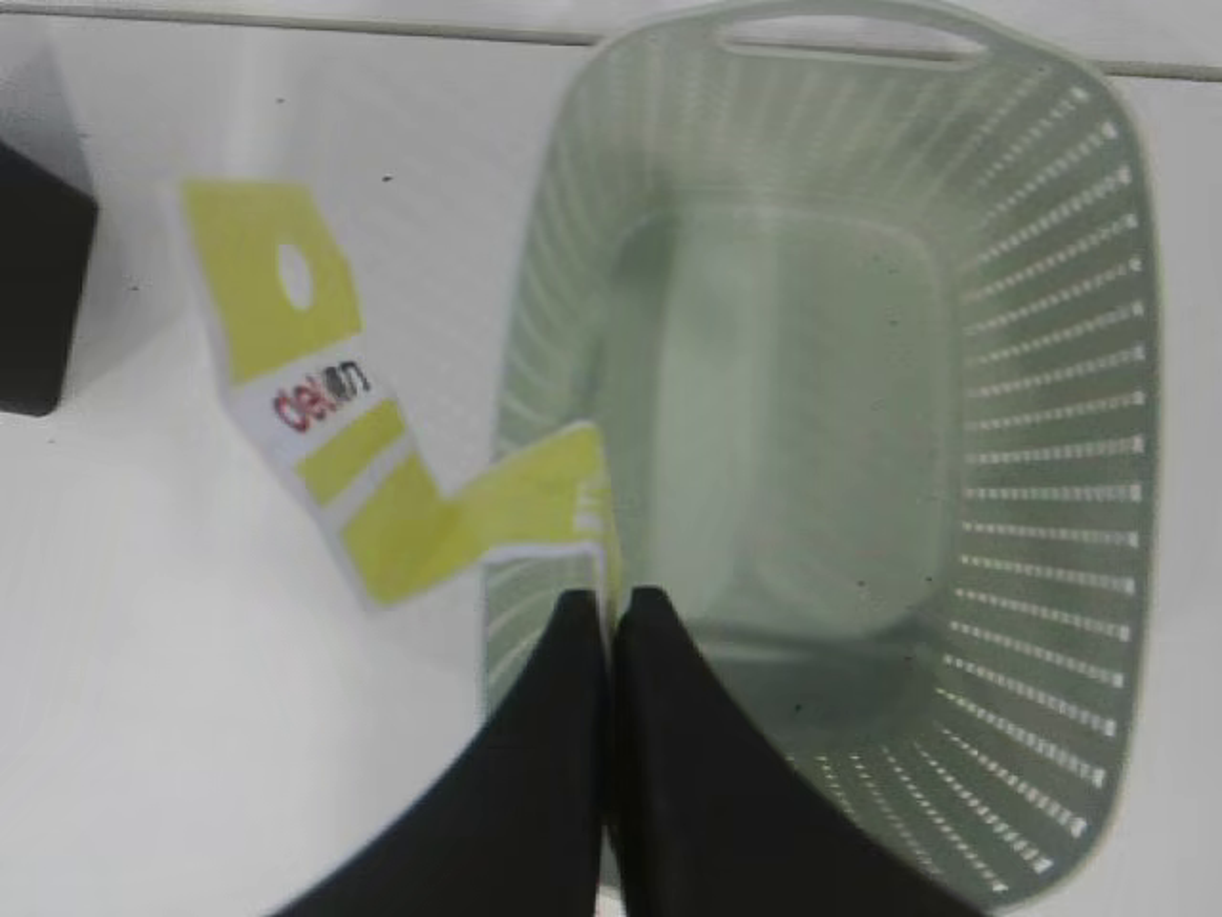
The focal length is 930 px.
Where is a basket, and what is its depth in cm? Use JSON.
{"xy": [837, 287], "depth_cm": 31.0}
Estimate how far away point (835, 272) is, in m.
0.311
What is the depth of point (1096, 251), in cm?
23.4
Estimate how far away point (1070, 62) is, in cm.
22.7
